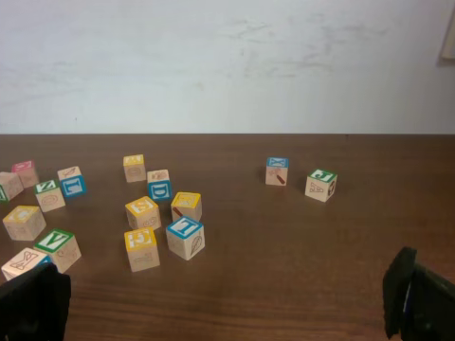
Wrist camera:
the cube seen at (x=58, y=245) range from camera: 315 mm.
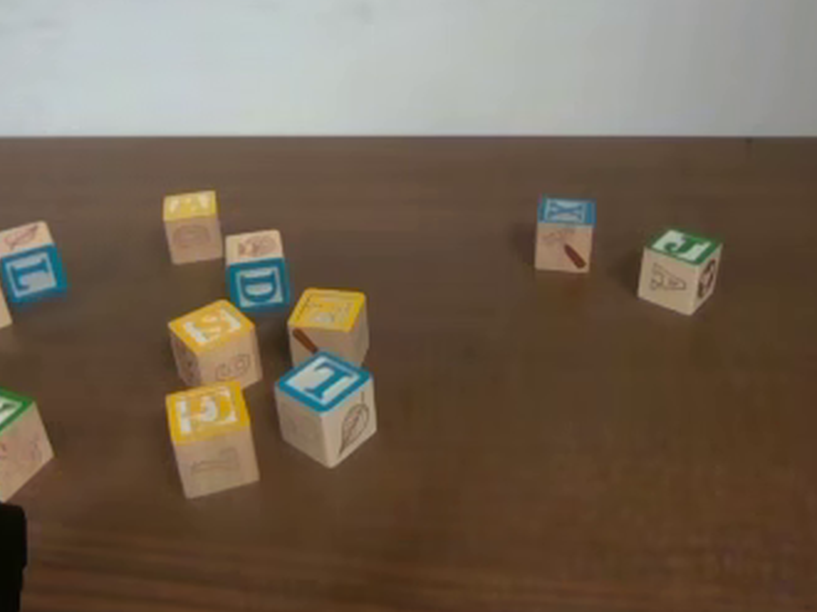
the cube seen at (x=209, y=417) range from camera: 315 mm.
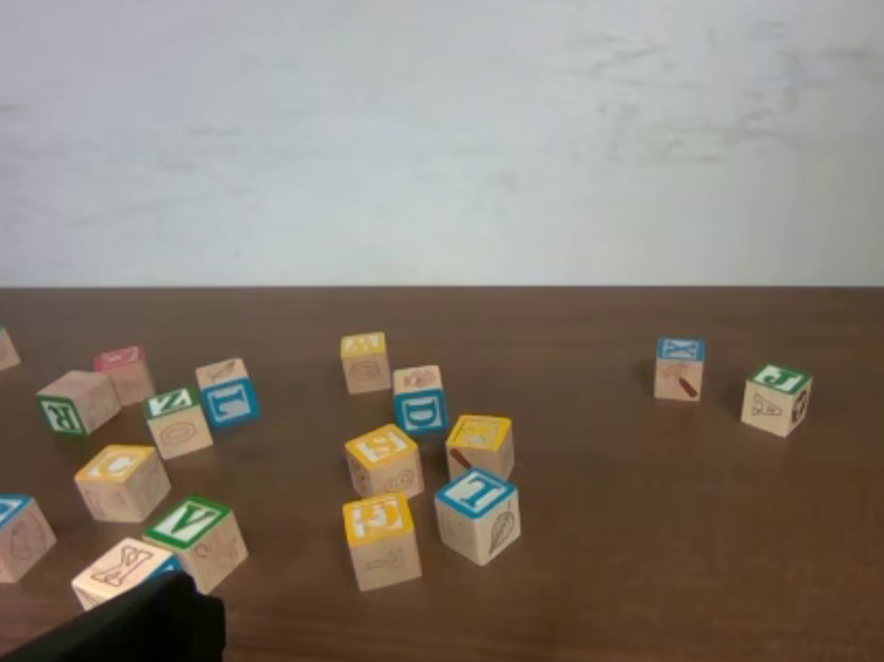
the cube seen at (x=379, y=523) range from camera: 315 mm.
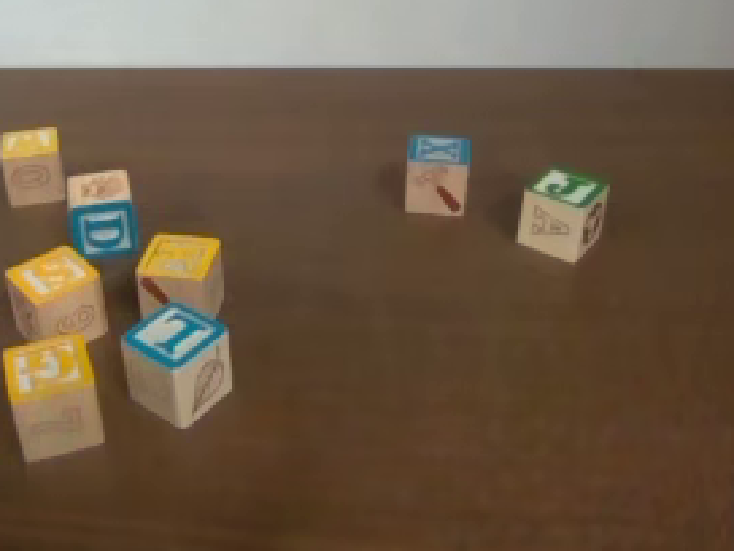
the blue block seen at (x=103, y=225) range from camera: 422 mm.
